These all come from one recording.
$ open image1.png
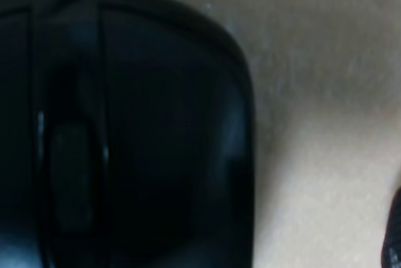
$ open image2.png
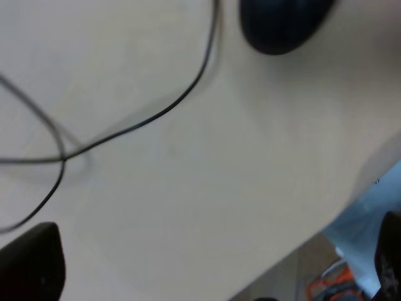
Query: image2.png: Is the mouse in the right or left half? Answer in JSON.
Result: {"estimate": "right"}
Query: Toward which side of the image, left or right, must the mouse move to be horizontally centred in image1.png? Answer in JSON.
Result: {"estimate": "right"}
